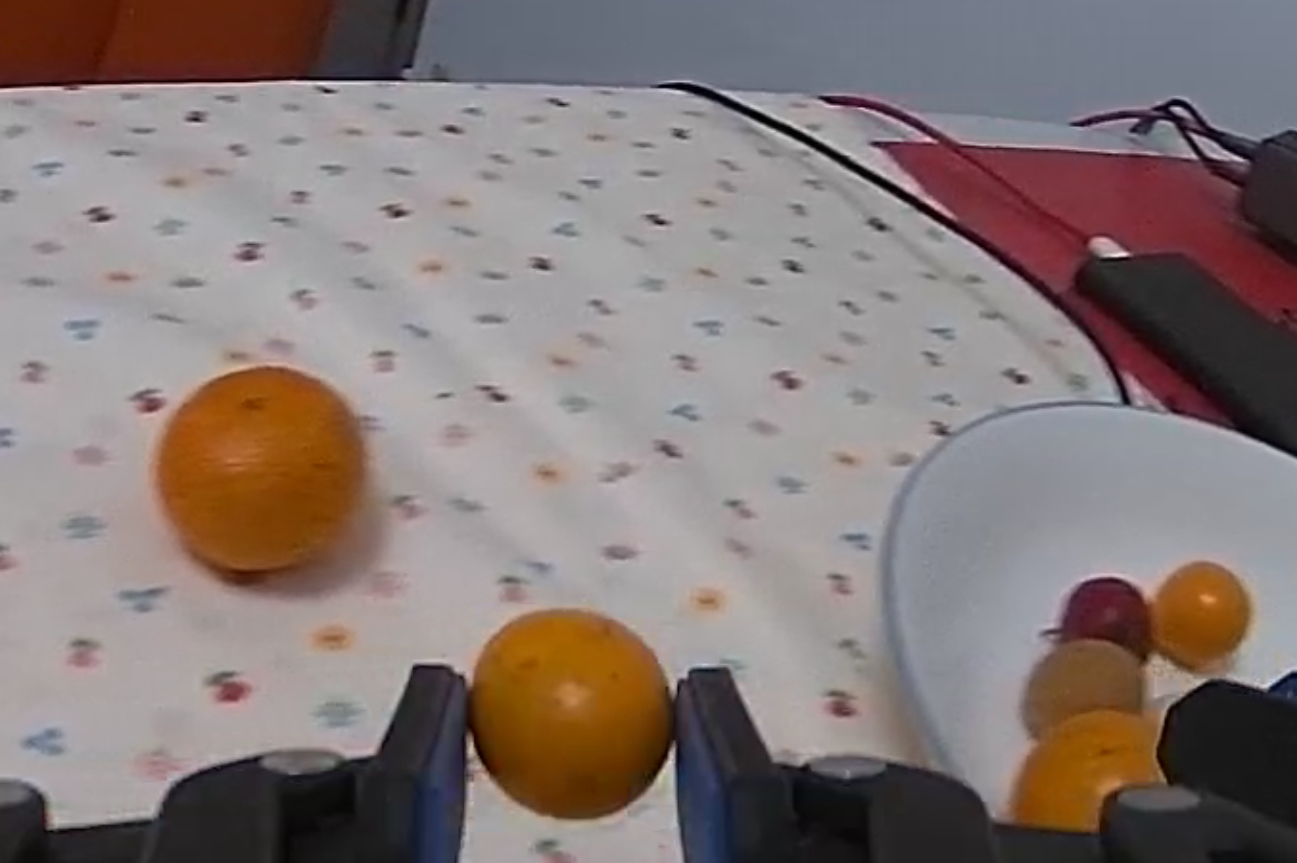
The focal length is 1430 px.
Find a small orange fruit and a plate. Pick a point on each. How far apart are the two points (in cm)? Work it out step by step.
Small orange fruit: at (570, 697), depth ≈ 15.0 cm
Plate: at (1017, 507), depth ≈ 33.4 cm
Gap in the image plane ≈ 10.7 cm
Depth gap = 33.4 - 15.0 = 18.4 cm
Distance = sqrt(gap in the image plane^2 + depth gap^2) = sqrt(10.7^2 + 18.4^2) = 21.3 cm
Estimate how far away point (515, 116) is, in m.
0.516
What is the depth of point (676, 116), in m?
0.549
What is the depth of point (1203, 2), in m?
0.963
